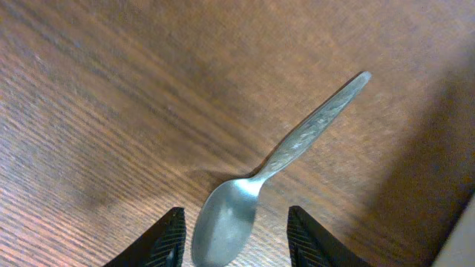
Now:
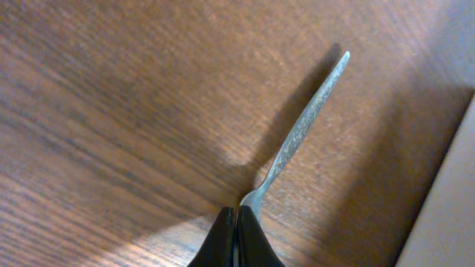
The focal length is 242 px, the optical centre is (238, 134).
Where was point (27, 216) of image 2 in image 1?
[137, 163]
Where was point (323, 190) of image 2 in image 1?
[372, 161]
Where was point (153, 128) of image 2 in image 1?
[225, 99]
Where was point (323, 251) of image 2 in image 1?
[372, 218]
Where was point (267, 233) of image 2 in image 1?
[317, 194]
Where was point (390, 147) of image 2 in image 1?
[442, 124]
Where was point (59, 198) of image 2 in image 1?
[157, 151]
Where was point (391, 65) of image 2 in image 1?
[443, 43]
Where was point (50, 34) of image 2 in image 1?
[151, 26]
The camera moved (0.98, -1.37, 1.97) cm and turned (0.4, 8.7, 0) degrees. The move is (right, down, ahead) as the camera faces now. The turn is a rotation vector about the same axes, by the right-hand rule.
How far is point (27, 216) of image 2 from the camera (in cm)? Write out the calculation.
Match in image 1: (137, 163)
Lens distortion: small
Without the rotation = (137, 163) rotated by (-0.4, -8.7, 0) degrees = (90, 167)
Parallax in x = 90 − 27 = 63 px
Pixels from centre = 90 − 238 = -148 px
Depth = (focal length × move right − pixels from centre × move ahead) ÷ parallax = (242 × 0.98 − (-148) × 1.97) ÷ 63 = (237.16 − (-291.56)) ÷ 63 = 528.72 ÷ 63 = 8.4 cm
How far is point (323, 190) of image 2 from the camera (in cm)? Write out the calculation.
Match in image 1: (372, 161)
Lens distortion: small
Without the rotation = (372, 161) rotated by (-0.4, -8.7, 0) degrees = (327, 161)
Parallax in y = 161 − 190 = -29 px
Pixels from centre = 161 − 134 = 27 px
Depth = (focal length × move down − pixels from centre × move ahead) ÷ parallax = (242 × (-1.37) − 27 × 1.97) ÷ (-29) = (-331.54 − 53.19) ÷ (-29) = -384.73 ÷ (-29) = 13.3 cm
